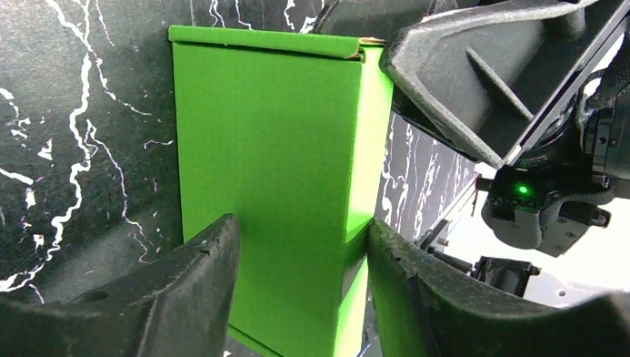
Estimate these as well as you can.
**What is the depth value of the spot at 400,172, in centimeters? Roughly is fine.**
approx. 39 centimeters

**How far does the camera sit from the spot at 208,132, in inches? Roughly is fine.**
approx. 6 inches

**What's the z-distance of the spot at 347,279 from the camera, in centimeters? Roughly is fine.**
approx. 14 centimeters

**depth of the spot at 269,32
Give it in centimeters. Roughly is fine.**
approx. 12 centimeters

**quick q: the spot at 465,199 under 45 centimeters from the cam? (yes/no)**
no

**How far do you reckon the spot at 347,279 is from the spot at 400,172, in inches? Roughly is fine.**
approx. 11 inches

